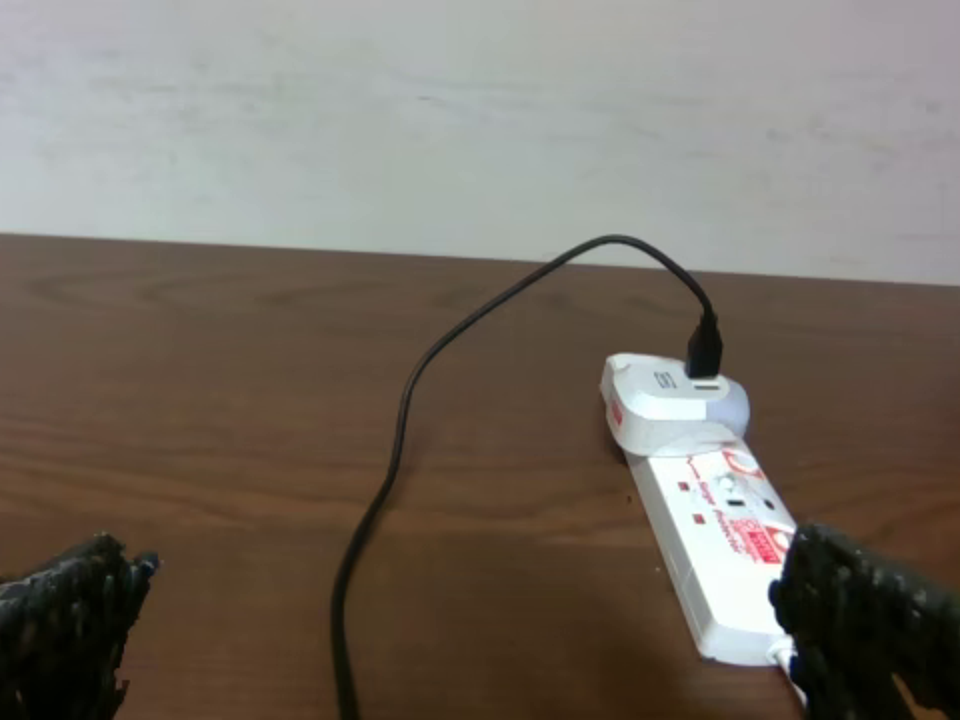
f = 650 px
**Question:** Project the fingertip-to-white adapter vector onto the approach axis: how long is it?
**Answer:** 172 millimeters

**Question:** left or right of the gripper, the white adapter?
**Answer:** right

